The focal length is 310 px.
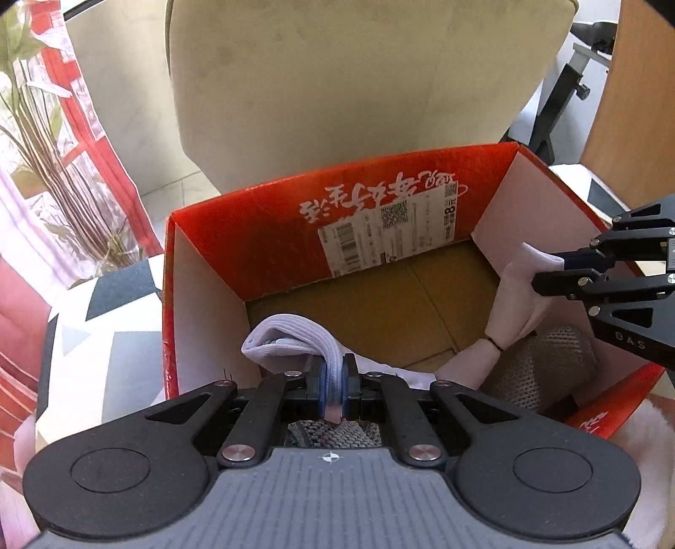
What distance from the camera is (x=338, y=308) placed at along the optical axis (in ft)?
0.93

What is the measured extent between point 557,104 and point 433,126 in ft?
2.80

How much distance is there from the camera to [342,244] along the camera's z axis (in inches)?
10.44

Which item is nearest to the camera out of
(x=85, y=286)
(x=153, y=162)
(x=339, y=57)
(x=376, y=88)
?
(x=339, y=57)

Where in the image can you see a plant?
(63, 169)

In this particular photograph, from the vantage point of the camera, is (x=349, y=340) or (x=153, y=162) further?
(x=153, y=162)

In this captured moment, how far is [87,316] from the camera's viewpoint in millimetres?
304

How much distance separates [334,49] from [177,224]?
0.566 ft

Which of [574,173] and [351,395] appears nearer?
[351,395]

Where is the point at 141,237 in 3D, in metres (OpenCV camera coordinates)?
(-0.447, -0.112, 0.638)

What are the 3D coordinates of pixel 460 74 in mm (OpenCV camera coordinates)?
(120, -195, 227)

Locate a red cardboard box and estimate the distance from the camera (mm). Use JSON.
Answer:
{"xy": [262, 245], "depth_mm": 240}

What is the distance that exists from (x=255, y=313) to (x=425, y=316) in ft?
0.50

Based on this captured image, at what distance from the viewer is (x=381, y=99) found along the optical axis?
243 mm

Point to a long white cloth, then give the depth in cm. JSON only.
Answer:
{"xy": [519, 304], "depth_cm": 19.3}

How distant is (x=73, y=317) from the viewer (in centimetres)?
30.4

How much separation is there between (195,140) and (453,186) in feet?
0.83

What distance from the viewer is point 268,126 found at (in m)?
0.25

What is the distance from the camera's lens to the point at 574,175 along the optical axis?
1.407 feet

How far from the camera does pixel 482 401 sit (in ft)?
0.26
